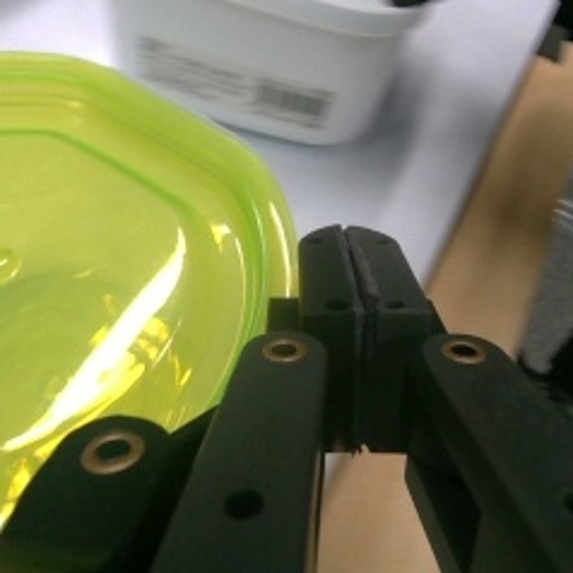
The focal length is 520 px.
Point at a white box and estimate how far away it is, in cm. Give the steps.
Pixel: (280, 56)
Endpoints: (123, 69), (396, 69)
Size in pixels = 396 - 123 = 273 px
Actual size ≈ 9.7 cm
Distance from the camera = focal length · actual size / size in pixels = 520 · 9.7 / 273 = 18.5 cm
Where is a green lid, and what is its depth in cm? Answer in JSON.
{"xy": [3, 285], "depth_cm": 15.2}
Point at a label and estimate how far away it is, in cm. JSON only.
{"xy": [234, 80], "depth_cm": 18.3}
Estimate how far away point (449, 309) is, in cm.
19.6
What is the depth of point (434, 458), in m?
0.075
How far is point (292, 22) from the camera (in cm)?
16.0
